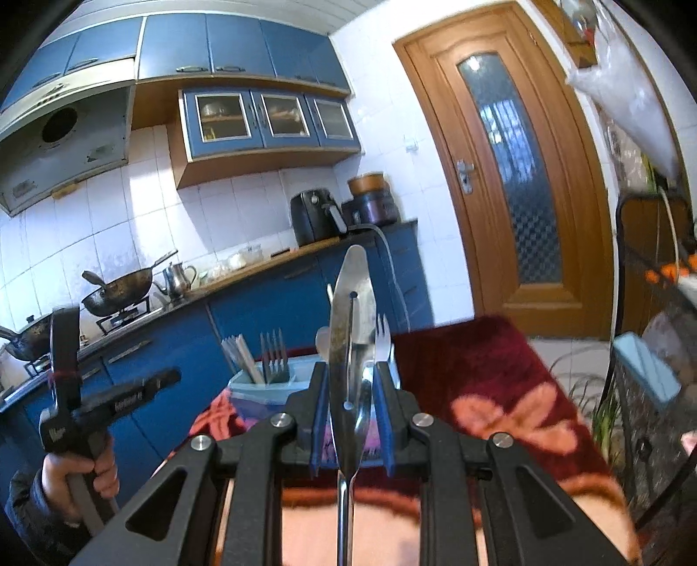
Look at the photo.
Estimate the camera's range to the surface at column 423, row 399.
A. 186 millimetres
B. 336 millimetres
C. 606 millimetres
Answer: B
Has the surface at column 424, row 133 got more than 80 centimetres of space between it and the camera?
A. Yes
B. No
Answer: A
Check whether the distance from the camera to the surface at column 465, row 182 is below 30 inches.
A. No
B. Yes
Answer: A
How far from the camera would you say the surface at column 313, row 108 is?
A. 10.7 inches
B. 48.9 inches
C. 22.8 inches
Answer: B
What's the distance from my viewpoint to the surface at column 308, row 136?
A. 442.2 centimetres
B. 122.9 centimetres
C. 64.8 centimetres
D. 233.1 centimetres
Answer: B
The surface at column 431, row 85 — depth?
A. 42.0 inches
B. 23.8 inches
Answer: A
